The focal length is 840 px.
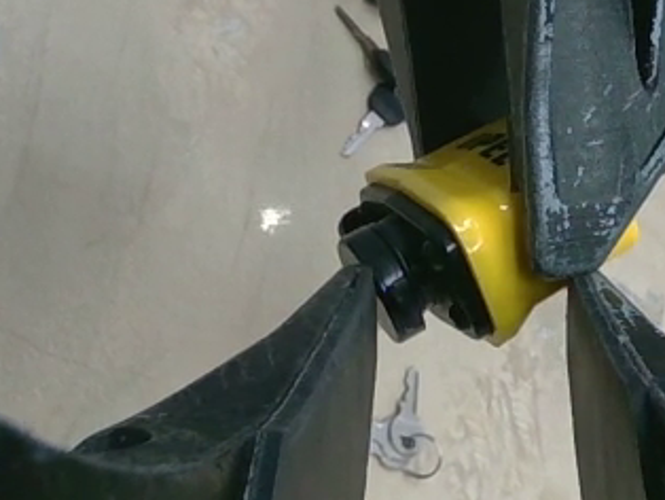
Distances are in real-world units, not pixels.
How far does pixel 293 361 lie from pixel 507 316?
51 millimetres

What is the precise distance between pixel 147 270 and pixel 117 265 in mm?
11

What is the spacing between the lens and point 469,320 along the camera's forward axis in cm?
14.2

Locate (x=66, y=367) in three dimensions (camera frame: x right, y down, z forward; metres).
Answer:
(-0.093, 0.041, 0.321)

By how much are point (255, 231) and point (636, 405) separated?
11.82 inches

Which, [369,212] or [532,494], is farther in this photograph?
[532,494]

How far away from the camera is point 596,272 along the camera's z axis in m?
0.133

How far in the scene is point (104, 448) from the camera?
2.99 inches

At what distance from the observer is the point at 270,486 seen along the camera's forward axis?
2.86 inches

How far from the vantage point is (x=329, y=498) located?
3.91 inches

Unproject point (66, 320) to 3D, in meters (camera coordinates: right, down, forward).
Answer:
(-0.095, 0.025, 0.326)

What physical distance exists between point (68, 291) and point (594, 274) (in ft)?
0.786

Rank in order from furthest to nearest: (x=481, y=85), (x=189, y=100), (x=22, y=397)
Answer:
1. (x=189, y=100)
2. (x=22, y=397)
3. (x=481, y=85)

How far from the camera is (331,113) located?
1.354 ft

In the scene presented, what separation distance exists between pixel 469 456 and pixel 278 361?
316 millimetres

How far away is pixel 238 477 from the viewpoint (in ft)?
0.215

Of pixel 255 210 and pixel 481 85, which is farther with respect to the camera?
pixel 255 210

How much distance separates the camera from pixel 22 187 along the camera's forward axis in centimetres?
33.1

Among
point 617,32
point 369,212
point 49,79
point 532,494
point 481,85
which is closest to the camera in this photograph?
point 617,32

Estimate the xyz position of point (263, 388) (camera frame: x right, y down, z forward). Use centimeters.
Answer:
(-0.7, 1.5, 9.3)

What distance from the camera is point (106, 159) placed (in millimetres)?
350

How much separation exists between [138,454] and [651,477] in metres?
0.043

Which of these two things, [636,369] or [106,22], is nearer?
[636,369]
